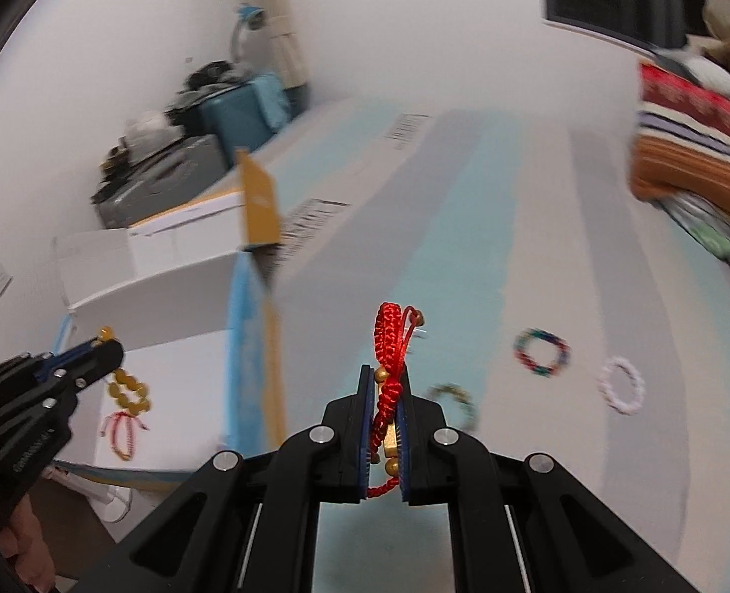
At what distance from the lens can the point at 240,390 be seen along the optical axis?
0.230 meters

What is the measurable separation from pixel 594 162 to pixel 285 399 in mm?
967

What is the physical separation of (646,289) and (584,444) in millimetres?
321

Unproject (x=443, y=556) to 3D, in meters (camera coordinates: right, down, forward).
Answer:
(0.064, 0.230, 0.193)

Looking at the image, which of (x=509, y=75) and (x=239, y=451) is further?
(x=509, y=75)

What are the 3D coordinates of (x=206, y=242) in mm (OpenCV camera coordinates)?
(-307, -104, 535)

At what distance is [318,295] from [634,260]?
56.8 centimetres

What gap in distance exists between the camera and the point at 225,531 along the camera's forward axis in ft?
0.145

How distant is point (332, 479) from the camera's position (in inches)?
2.50

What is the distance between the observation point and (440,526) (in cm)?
21.4

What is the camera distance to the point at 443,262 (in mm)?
453

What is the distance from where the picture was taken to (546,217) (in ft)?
1.686

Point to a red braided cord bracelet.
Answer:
[391,344]

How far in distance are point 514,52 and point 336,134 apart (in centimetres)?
69.8

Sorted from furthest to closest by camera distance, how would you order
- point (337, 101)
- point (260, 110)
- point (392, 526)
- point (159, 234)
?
point (337, 101) → point (260, 110) → point (159, 234) → point (392, 526)

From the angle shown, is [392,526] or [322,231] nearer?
[392,526]

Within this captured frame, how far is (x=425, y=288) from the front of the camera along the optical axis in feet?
1.373

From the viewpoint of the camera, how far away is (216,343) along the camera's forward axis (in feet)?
1.278
